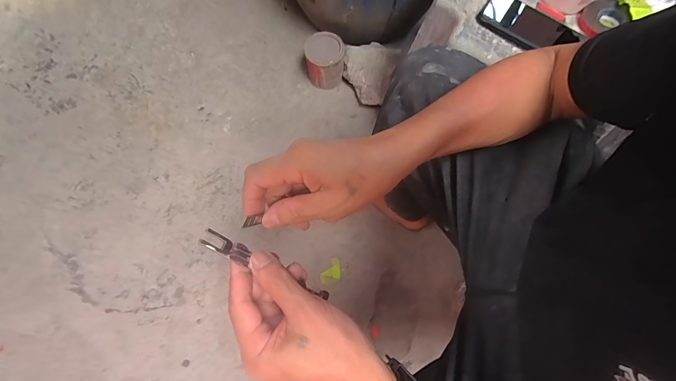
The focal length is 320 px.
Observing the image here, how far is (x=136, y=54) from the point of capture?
915 millimetres

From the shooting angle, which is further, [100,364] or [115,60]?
[115,60]

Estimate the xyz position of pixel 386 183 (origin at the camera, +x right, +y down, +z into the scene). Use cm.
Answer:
(3.9, -0.6, 25.9)

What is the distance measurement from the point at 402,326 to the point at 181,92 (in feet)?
2.776

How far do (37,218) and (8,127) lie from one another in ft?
0.891

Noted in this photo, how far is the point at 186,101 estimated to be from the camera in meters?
0.888

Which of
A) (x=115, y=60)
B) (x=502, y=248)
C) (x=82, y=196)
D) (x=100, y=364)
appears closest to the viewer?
(x=502, y=248)

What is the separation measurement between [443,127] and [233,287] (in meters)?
0.218

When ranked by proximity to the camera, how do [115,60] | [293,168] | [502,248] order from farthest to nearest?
1. [115,60]
2. [502,248]
3. [293,168]

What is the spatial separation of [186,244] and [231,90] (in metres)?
0.428

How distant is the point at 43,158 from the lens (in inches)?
32.80

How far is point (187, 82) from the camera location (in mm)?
903

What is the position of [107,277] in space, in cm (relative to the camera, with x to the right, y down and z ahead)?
(-55.6, 21.1, 77.1)

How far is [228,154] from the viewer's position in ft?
2.828

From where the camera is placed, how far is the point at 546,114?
0.340 meters

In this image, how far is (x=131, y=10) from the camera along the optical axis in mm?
948

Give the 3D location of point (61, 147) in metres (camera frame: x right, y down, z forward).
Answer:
(-0.726, -0.113, 0.842)

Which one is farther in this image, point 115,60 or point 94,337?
point 115,60

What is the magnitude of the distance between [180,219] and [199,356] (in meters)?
0.326

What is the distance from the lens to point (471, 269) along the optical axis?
402 mm

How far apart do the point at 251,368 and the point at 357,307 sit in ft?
1.826

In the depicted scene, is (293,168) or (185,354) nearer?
(293,168)

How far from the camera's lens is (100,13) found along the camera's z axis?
938mm
